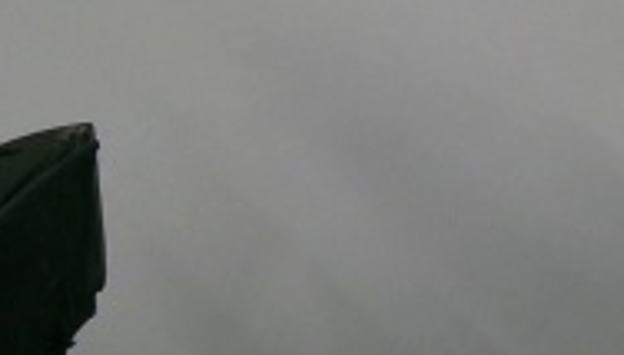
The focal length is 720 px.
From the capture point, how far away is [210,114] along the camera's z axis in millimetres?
171

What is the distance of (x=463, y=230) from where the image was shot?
151mm

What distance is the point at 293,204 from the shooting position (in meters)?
0.157

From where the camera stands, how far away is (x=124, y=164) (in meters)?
0.165

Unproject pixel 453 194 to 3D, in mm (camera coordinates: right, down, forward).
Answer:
(31, 3, 155)

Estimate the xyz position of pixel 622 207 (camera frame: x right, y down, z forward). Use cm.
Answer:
(6.6, 0.6, 15.0)

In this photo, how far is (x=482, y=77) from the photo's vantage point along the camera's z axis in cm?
17.1

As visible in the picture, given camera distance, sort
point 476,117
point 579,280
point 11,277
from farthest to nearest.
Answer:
1. point 476,117
2. point 579,280
3. point 11,277

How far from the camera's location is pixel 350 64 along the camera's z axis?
0.175m

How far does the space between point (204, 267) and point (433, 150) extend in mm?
55

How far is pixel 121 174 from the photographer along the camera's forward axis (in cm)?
16.4

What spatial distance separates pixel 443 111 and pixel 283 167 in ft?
0.128

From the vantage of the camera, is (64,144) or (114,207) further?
(114,207)

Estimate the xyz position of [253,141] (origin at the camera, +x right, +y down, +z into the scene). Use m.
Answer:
(-0.013, -0.009, 0.166)

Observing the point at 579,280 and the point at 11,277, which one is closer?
the point at 11,277

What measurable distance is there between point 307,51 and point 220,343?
0.074 meters

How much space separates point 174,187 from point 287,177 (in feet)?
0.081

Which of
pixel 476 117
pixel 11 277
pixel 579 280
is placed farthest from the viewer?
pixel 476 117

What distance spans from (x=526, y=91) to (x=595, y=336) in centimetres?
5.9

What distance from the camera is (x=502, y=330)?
0.459 ft

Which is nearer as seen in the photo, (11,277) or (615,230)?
(11,277)

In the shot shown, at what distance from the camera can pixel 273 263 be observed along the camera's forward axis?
15.1 centimetres

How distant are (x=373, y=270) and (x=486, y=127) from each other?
0.142ft
